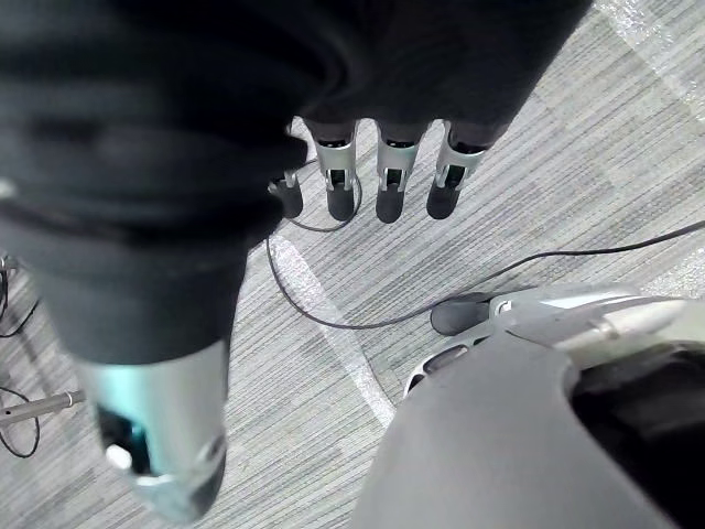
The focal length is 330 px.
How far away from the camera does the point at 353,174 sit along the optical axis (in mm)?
168

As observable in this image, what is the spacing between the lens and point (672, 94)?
504 mm

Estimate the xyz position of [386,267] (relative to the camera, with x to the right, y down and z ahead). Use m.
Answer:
(0.078, -0.019, 0.610)

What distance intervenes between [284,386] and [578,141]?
0.679m

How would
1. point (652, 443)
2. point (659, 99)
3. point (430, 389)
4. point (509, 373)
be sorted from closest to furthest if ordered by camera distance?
1. point (652, 443)
2. point (509, 373)
3. point (430, 389)
4. point (659, 99)

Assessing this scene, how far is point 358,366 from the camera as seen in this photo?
0.629 meters

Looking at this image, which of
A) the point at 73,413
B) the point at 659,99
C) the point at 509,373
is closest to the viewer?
the point at 509,373

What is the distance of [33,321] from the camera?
0.809 m

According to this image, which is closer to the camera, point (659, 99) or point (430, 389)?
point (430, 389)

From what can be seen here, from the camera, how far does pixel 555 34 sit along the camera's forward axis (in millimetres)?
64

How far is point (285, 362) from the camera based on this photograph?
66.6cm

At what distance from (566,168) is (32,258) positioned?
0.663m

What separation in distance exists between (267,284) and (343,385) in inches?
9.76

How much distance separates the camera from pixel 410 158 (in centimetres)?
15.1

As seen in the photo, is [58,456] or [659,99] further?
[58,456]

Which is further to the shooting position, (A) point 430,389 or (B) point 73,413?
(B) point 73,413

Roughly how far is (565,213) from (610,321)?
51.6cm

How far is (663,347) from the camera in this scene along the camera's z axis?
4.02 inches

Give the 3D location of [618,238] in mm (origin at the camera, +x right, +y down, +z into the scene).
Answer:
(438, -63, 526)

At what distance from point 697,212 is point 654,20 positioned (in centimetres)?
31.4

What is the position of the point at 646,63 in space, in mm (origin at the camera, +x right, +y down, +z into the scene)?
(481, -341, 513)

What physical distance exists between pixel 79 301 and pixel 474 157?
0.439 ft

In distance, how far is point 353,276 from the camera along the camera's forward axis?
24.65 inches
